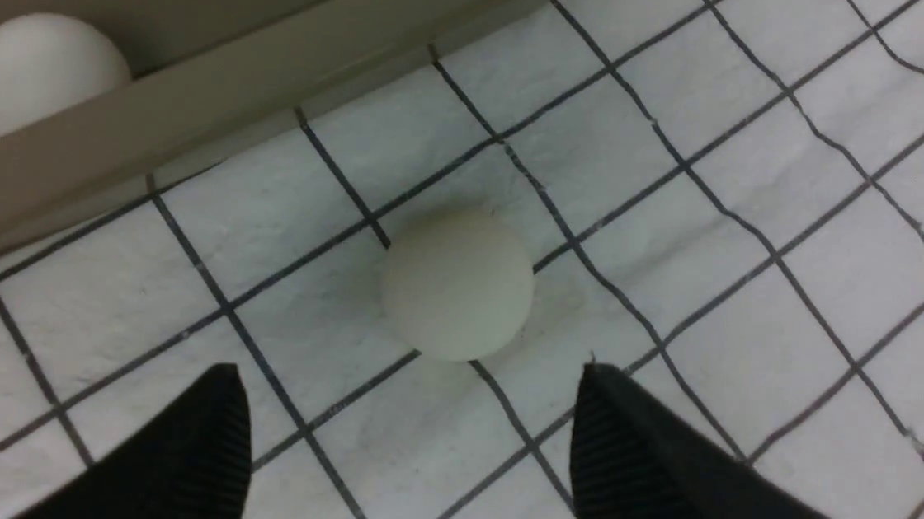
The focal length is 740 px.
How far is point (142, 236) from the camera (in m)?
0.21
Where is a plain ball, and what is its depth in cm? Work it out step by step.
Pixel: (456, 273)
Edges: (457, 212), (457, 360)
Size in the image = 360 - 212 = 148 px
True size ≈ 3.9 cm
Depth = focal length * true size / size in the image = 740 * 3.9 / 148 = 19.5 cm
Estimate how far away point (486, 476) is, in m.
0.20
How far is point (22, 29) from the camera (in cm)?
18.9
